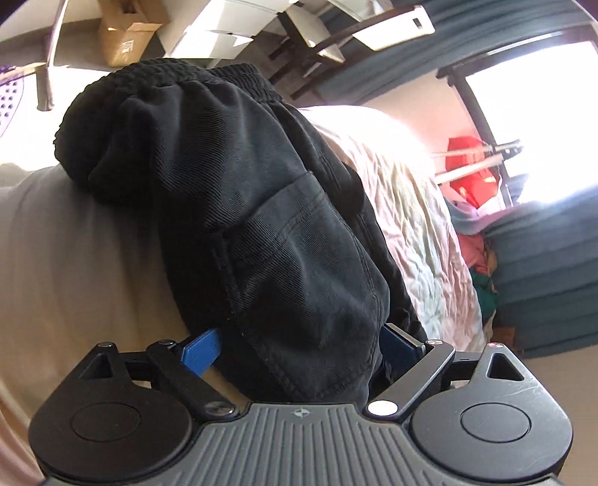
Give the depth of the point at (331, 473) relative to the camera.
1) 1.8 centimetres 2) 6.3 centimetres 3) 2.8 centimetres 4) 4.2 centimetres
4)
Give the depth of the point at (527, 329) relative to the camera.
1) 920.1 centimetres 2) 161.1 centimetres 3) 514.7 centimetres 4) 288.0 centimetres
2)
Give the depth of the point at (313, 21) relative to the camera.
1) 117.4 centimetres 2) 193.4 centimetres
1)
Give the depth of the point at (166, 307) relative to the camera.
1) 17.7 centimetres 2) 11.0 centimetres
1)
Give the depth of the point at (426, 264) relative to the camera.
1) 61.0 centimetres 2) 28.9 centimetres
1)
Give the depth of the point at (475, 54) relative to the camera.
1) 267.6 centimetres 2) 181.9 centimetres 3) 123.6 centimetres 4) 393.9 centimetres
3)
